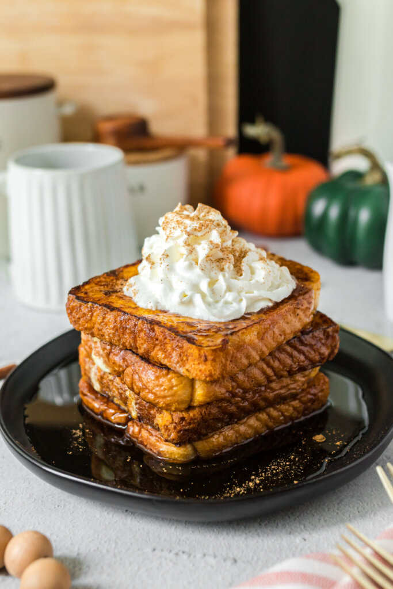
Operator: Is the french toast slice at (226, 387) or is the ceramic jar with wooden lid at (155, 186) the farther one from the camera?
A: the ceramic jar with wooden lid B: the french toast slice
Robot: A
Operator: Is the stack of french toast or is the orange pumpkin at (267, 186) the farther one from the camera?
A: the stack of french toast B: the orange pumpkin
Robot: B
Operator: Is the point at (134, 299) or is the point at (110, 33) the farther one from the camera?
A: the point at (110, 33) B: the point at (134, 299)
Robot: A
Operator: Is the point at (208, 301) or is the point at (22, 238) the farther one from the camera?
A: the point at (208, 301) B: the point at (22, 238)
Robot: B
